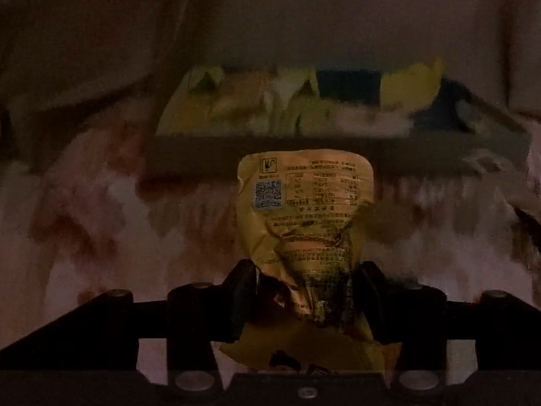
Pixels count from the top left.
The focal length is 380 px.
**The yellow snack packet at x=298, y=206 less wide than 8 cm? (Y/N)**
Y

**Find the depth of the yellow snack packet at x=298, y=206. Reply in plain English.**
Seen from the camera, the yellow snack packet at x=298, y=206 lies at a depth of 16.0 cm.

